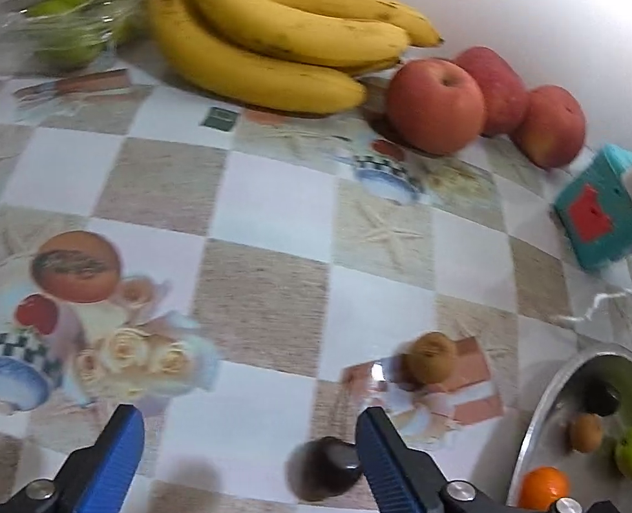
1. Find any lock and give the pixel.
Lock not found
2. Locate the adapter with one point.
Not in frame
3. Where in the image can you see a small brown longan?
(431, 358)
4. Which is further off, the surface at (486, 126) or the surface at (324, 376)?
The surface at (486, 126)
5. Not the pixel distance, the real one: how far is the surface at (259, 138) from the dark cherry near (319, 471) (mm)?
Approx. 191 millimeters
